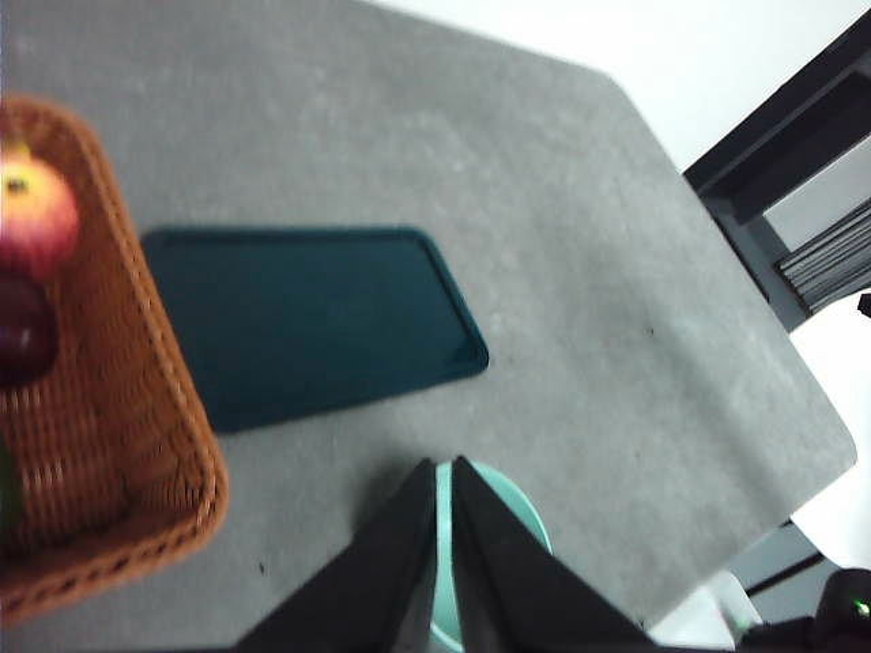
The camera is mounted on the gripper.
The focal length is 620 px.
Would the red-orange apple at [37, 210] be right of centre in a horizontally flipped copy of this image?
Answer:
yes
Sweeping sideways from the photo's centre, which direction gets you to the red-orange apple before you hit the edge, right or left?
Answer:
left
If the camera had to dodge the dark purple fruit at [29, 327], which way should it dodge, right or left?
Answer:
right
